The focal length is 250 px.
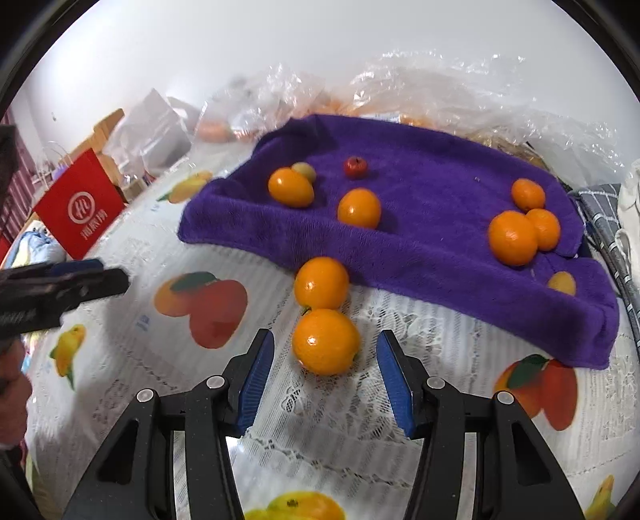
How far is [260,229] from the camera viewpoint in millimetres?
165

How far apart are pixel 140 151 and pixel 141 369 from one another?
48.4cm

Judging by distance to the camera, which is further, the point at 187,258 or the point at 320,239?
the point at 187,258

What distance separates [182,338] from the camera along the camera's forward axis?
142 mm

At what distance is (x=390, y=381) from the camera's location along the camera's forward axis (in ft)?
0.300

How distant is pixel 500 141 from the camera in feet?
0.715

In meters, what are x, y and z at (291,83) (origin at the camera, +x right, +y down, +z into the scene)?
(-0.048, -0.275, 0.282)

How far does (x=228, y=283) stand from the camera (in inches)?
6.62

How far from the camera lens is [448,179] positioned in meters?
0.223

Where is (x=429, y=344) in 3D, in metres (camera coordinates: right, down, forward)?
(0.061, 0.042, 0.129)

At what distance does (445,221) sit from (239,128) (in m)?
0.307

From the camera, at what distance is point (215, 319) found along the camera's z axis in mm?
150

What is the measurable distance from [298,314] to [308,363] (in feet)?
0.135

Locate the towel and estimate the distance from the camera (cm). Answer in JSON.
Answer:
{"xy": [420, 248], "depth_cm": 12.5}

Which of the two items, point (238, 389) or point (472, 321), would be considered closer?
point (238, 389)

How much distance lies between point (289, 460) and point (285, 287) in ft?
0.350

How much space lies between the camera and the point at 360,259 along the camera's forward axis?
0.142 meters

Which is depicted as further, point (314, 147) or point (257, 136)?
point (257, 136)
